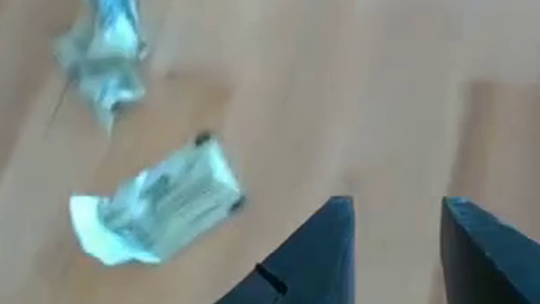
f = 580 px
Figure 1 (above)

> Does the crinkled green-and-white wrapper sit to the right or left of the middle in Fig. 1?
Left.
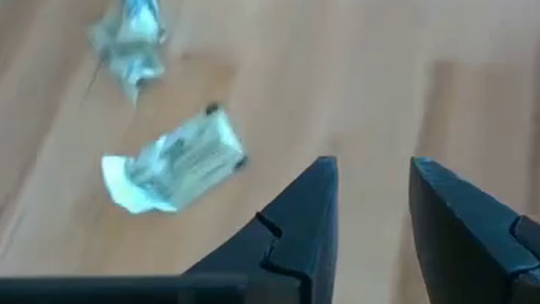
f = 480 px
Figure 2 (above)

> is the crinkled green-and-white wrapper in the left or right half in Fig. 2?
Left.
